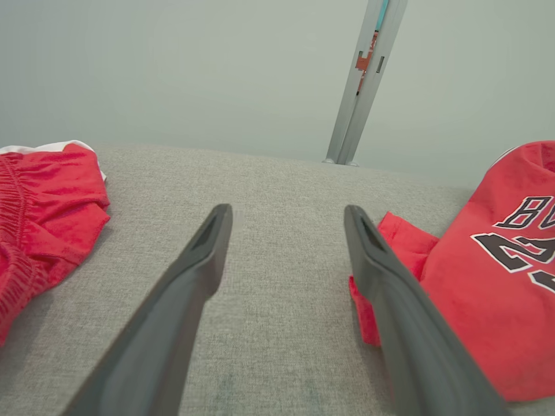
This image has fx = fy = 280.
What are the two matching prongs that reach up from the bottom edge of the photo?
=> They are the fingers of a gripper.
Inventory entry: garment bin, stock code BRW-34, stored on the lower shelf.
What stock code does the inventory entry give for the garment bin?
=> BRW-34
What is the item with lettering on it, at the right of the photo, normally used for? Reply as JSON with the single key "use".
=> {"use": "being worn as clothing"}
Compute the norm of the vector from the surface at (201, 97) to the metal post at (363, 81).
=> around 36.6 cm
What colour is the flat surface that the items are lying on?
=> The surface is grey.
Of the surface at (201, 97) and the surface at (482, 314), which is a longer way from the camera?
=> the surface at (201, 97)
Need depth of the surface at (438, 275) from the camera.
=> around 20.2 cm
